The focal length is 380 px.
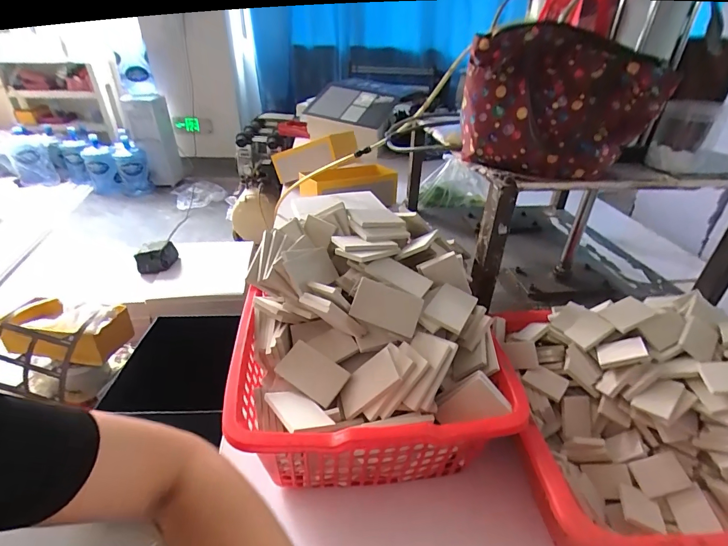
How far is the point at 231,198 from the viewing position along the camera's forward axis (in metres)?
2.45

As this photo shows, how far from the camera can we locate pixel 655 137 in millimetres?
621

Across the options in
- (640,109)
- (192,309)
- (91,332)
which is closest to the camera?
(640,109)

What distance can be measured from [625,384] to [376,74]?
2520mm

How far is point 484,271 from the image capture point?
63.5cm

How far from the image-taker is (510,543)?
456 mm

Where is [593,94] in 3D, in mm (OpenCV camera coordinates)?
(313, -243, 515)

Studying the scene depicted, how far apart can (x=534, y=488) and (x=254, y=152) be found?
2.30 meters

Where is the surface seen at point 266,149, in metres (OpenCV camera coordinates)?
(-0.577, -0.732, 2.241)

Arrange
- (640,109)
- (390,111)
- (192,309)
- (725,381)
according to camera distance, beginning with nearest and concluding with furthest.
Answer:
(725,381), (640,109), (192,309), (390,111)

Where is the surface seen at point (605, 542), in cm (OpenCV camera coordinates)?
(23.6, 26.3, 36.9)

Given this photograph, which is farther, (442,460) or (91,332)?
(91,332)

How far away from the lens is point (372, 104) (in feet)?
5.60

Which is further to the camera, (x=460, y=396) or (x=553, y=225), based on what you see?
(x=553, y=225)

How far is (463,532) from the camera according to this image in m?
0.47

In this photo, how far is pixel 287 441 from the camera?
1.297ft

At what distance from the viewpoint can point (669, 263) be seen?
1.04m

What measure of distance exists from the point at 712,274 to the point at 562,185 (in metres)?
0.41

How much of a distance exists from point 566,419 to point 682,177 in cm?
42.0

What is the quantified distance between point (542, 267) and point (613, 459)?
43.3 centimetres

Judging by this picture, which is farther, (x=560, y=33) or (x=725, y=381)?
(x=560, y=33)

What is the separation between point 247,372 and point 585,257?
0.85 metres

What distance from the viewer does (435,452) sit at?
1.538ft
